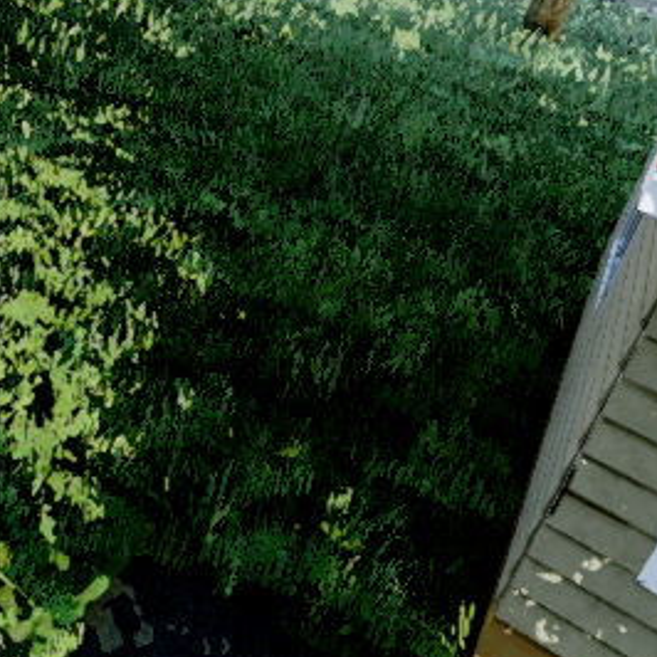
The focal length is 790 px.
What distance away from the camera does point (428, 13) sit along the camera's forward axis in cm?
1950

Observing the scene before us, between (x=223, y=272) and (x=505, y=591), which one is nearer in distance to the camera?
(x=505, y=591)

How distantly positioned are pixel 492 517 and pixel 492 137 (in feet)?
26.8

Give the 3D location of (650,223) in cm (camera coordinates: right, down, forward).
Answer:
(227, -79, 575)

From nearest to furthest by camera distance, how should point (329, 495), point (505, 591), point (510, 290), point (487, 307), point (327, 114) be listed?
point (505, 591) < point (329, 495) < point (487, 307) < point (510, 290) < point (327, 114)

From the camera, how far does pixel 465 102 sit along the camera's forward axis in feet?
50.5

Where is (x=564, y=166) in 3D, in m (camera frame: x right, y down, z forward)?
(3.76, -2.67, 12.74)

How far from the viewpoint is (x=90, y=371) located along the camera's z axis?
19.5 feet

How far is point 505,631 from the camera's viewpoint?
16.8ft

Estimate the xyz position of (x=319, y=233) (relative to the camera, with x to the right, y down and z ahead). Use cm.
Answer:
(-12, -112, 891)

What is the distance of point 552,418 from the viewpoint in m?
6.74

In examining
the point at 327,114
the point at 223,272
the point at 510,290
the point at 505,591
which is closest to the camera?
the point at 505,591

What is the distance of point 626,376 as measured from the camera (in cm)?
411

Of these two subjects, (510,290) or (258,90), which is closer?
(510,290)

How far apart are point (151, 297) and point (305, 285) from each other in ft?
5.28

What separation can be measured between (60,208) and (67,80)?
3.48 m

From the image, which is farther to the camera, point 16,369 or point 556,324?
point 556,324

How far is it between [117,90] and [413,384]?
6.27 meters

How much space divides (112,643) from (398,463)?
241 cm

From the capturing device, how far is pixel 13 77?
983cm

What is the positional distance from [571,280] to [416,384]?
3657 mm

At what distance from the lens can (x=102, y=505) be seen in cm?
504

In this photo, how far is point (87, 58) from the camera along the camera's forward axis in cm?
1038
